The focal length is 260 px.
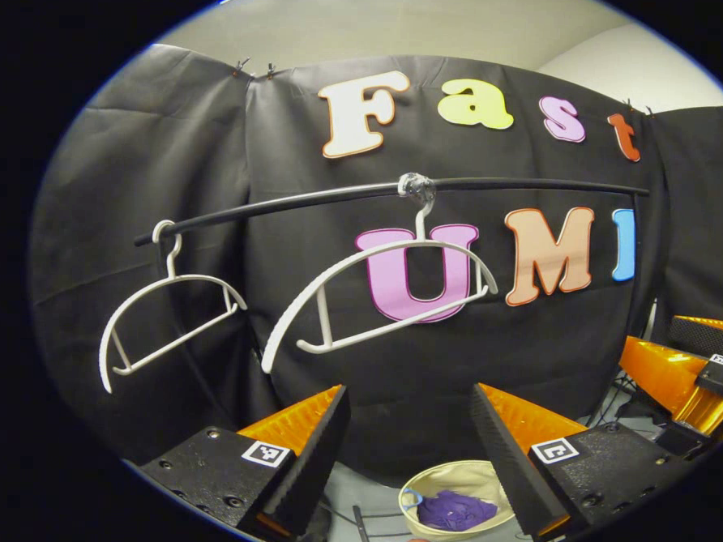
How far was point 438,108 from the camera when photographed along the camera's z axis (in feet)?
1.87

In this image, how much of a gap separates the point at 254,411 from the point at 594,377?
1.11m

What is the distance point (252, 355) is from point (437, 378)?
533mm

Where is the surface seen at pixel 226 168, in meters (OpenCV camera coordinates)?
(-0.375, -0.301, 0.577)

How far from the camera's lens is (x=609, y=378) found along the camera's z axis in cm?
50.4

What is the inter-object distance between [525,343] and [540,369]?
13.7 centimetres

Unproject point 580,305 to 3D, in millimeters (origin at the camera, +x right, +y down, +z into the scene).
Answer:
(645, 119, 562)

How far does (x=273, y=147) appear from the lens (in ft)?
2.13

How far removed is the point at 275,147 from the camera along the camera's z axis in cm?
64.9

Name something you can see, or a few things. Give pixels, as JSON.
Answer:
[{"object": "hamper", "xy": [458, 474]}, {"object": "purple garment", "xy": [455, 511]}, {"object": "hangers", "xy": [377, 296]}]

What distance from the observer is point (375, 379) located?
26.21 inches

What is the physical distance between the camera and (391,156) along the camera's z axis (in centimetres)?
60.5

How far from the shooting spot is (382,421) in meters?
0.68

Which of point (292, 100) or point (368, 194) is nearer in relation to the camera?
point (368, 194)

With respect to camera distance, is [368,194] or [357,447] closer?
[368,194]

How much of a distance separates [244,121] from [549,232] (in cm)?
97.5

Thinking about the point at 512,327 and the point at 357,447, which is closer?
the point at 512,327

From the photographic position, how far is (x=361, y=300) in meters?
0.66
